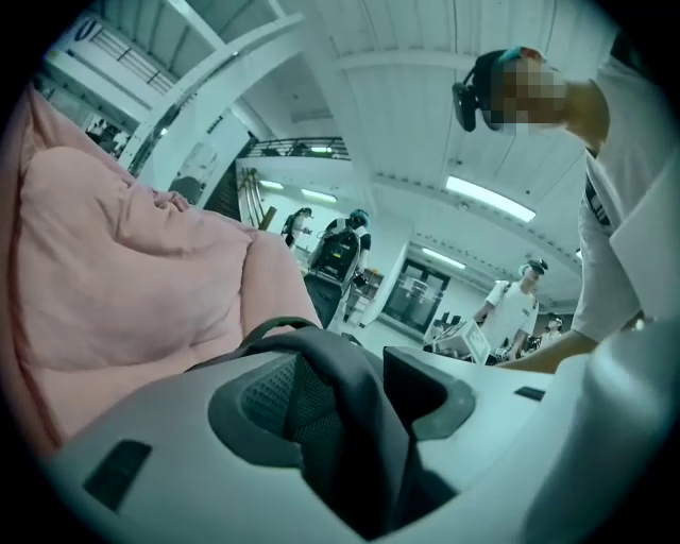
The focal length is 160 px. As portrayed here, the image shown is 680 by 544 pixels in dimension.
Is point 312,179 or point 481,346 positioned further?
point 312,179

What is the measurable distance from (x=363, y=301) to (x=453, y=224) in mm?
2529

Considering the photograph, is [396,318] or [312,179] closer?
[312,179]

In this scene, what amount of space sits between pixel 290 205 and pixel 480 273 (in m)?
6.235

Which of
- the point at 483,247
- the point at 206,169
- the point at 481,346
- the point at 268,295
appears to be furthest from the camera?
the point at 483,247

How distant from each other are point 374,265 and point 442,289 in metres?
3.460

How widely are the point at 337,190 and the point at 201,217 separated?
443.7cm

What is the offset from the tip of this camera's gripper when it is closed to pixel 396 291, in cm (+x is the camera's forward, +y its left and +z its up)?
(565.6, -203.1, -78.7)

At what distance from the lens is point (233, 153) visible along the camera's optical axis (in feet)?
7.387

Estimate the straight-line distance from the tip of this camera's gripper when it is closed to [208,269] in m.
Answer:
0.232

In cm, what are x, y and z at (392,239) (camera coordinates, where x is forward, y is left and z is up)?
(373.1, -121.6, 70.9)

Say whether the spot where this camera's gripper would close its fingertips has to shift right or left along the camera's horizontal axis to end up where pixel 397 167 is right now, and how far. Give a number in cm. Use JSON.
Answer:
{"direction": "right", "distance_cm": 93.4}

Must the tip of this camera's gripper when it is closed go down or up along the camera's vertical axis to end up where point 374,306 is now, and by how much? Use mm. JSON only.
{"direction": "down", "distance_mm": 818}

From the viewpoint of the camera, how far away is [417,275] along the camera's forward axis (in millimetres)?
5674

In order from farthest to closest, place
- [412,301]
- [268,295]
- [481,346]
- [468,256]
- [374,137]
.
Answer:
[412,301] > [468,256] > [374,137] > [268,295] > [481,346]

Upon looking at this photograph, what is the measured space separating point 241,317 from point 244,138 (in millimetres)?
3642

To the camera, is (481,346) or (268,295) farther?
(268,295)

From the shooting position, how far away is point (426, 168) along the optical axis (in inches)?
81.62

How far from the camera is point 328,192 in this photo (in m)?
4.238

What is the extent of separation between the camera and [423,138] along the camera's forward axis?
1621mm

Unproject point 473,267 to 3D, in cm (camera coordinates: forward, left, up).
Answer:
(373.5, -363.6, 5.0)

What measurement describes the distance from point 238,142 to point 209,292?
366.1cm

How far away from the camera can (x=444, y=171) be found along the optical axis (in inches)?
76.03

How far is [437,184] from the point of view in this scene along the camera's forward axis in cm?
224.2

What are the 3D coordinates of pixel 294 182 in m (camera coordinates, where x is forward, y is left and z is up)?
(4.522, 1.451, 2.689)

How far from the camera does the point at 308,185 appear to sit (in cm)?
436.7

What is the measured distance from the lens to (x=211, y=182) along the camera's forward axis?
2.199 m
